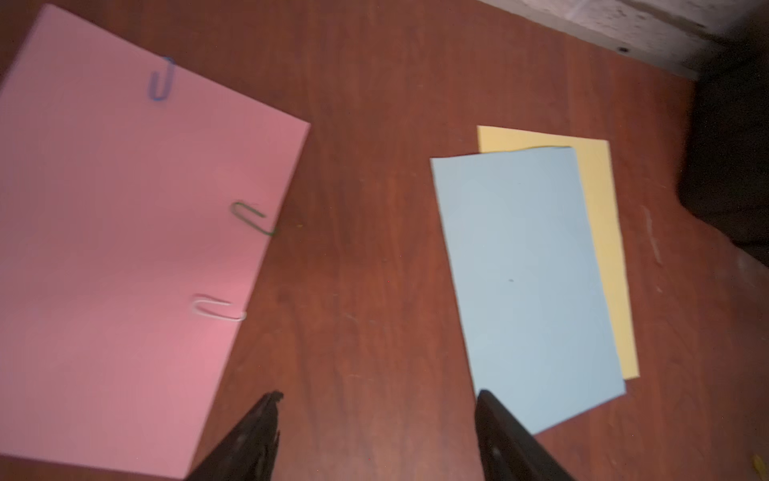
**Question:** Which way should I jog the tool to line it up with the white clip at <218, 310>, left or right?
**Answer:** Left

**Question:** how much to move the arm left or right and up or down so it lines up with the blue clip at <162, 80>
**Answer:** 5.4in left, 3.9in up

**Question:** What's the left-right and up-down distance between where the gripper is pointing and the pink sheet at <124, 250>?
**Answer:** 5.9in left, 0.6in up

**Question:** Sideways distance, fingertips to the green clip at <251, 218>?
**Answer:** 3.3in left

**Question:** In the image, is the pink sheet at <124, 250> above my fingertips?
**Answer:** Yes

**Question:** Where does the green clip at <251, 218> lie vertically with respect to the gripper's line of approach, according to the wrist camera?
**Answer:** 0.9in up

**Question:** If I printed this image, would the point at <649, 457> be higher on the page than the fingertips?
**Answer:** No

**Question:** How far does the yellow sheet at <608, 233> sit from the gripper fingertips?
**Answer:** Approx. 10.8in

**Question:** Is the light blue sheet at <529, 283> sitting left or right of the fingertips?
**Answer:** Right

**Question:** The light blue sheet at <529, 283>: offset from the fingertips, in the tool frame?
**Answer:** 4.9in right, 1.5in down, 4.9in forward

